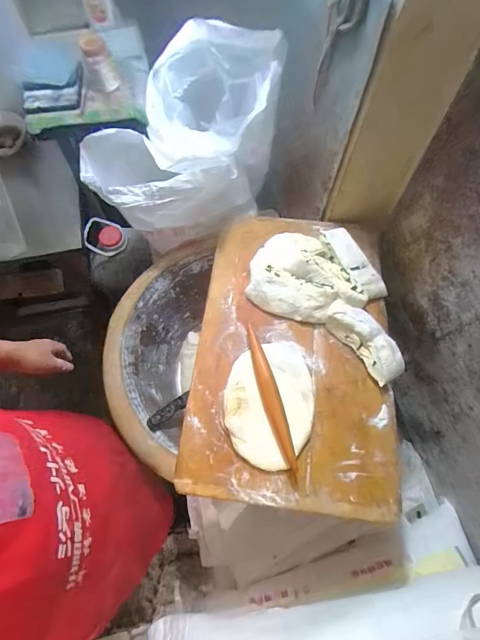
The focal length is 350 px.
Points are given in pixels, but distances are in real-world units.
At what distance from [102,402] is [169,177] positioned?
4.023 ft

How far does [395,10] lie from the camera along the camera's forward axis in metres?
0.497

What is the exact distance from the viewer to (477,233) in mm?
570

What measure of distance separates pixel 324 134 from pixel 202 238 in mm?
384

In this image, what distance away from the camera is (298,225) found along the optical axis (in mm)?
836

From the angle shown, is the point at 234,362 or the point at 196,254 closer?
the point at 234,362

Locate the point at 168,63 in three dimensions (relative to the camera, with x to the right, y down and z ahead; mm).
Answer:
(-142, -505, 684)

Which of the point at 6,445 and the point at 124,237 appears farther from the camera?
the point at 124,237

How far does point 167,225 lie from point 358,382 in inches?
21.37

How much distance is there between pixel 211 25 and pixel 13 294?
3.910 ft

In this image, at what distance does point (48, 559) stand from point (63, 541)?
0.097 ft

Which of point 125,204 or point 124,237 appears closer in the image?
point 125,204

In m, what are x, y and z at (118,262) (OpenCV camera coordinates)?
(-0.434, -0.203, 1.235)

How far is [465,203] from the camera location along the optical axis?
1.895 ft

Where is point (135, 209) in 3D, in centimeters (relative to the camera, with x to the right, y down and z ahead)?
(-22.8, -24.1, 75.2)

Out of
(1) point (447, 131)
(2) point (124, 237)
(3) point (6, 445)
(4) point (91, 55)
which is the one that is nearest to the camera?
(3) point (6, 445)

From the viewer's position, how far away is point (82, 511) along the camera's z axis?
0.383 m

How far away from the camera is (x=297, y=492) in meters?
0.613

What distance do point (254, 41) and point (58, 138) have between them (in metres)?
0.569

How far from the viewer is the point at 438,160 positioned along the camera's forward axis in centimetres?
62.9

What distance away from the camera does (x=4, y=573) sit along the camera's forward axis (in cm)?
24.3

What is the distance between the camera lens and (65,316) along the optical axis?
1.463 meters

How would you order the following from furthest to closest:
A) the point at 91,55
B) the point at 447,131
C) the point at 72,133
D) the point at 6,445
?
the point at 72,133 → the point at 91,55 → the point at 447,131 → the point at 6,445
